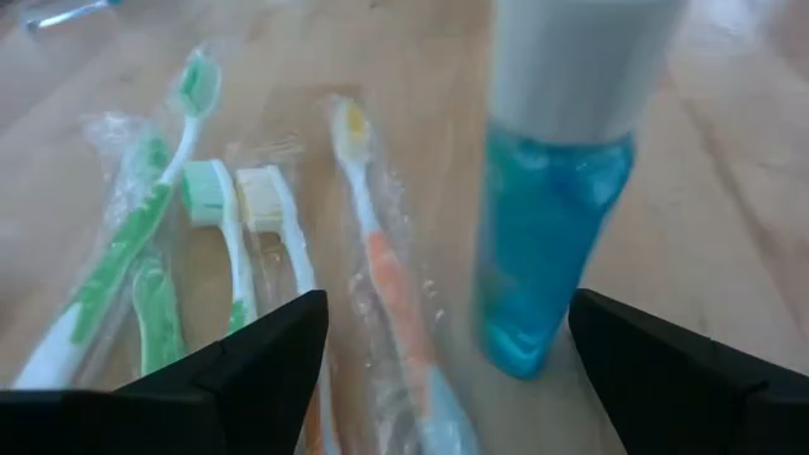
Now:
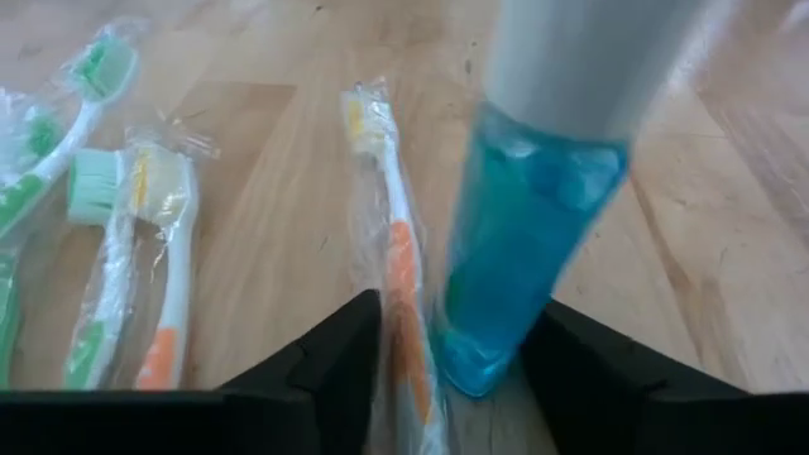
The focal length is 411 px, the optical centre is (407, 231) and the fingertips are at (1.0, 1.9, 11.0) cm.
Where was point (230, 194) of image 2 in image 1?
[321, 187]
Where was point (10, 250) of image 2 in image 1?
[158, 248]
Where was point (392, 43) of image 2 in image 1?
[446, 32]
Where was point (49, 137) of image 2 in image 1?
[165, 151]
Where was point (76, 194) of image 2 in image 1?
[193, 199]
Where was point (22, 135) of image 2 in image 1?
[145, 152]
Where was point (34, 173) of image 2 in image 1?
[162, 183]
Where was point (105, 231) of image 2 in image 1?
[222, 231]
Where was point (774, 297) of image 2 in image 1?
out of view
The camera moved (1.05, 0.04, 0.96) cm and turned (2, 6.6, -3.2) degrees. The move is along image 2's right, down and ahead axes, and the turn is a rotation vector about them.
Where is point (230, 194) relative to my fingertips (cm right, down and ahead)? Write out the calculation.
Same point in image 1: (321, 187)
Lens distortion: small
Without the rotation = (321, 187) rotated by (-2, -6.6, 3.2) degrees = (273, 194)
Parallax in x = 273 − 230 = 43 px
Pixels from centre = 273 − 407 = -134 px
Depth = (focal length × move right − pixels from centre × move ahead) ÷ parallax = (411 × 1.05 − (-134) × 0.96) ÷ 43 = (431.55 − (-128.64)) ÷ 43 = 560.19 ÷ 43 = 13.0 cm
Right of the camera = (x − centre x) × depth ÷ focal length = (230 − 407) × 13.0 ÷ 411 = -5.6 cm
Down from the camera = (y − centre y) × depth ÷ focal length = (194 − 231) × 13.0 ÷ 411 = -1.2 cm
Offset = (right, down, depth) − fingertips = (-5.6, -1.2, 13.0) − (1.0, 1.9, 11.0) = (-6.6, -3.1, 2.0) cm
Between the fingers? no
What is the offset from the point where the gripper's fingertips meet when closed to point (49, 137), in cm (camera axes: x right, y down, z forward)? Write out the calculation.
Same point in image 1: (165, 151)
Lens distortion: small
Without the rotation = (165, 151) rotated by (-2, -6.6, 3.2) degrees = (103, 144)
Parallax in x = 103 − 49 = 54 px
Pixels from centre = 103 − 407 = -304 px
Depth = (focal length × move right − pixels from centre × move ahead) ÷ parallax = (411 × 1.05 − (-304) × 0.96) ÷ 54 = (431.55 − (-291.84)) ÷ 54 = 723.39 ÷ 54 = 13.4 cm
Right of the camera = (x − centre x) × depth ÷ focal length = (49 − 407) × 13.4 ÷ 411 = -11.7 cm
Down from the camera = (y − centre y) × depth ÷ focal length = (137 − 231) × 13.4 ÷ 411 = -3.1 cm
Offset = (right, down, depth) − fingertips = (-11.7, -3.1, 13.4) − (1.0, 1.9, 11.0) = (-12.7, -5.0, 2.4) cm
Between the fingers? no
